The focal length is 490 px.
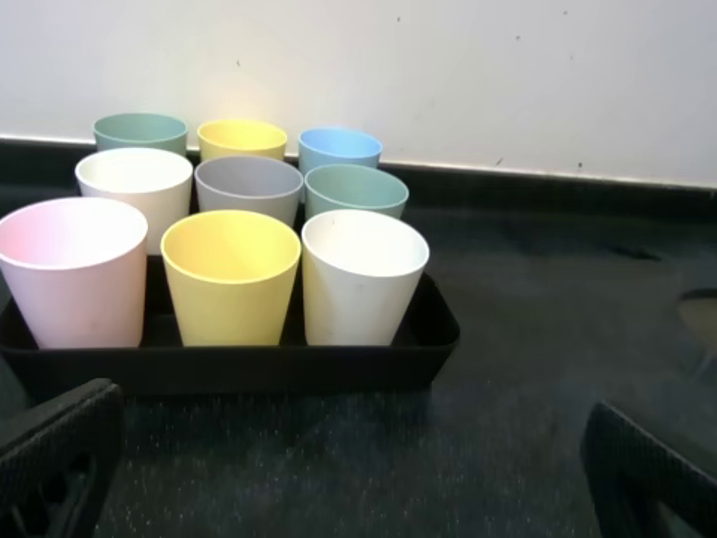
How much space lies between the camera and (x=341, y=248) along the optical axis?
0.311 metres

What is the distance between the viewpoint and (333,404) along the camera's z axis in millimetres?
289

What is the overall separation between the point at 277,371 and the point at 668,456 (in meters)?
0.223

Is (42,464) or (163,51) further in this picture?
(163,51)

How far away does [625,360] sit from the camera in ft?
1.232

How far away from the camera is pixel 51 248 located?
0.259m

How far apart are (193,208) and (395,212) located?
0.152 meters

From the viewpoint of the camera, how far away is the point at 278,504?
0.756ft

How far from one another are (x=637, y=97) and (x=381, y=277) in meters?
0.449

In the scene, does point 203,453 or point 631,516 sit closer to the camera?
point 631,516

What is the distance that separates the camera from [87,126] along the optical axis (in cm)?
44.0

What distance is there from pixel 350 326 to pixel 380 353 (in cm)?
2.4

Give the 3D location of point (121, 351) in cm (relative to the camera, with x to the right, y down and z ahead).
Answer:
(-12.2, 4.3, 24.1)

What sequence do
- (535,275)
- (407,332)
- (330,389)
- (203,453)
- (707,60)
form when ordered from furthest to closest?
(707,60) > (535,275) > (407,332) > (330,389) > (203,453)

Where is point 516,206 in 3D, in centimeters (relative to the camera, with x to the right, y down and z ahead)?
(17.9, -7.1, 56.3)

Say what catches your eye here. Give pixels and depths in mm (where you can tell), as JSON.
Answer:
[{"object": "white cup", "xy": [365, 277], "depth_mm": 251}, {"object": "pink cup", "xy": [72, 269], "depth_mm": 217}, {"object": "yellow cup", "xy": [230, 272]}]

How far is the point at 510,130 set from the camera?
0.529 m

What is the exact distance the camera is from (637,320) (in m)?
0.429
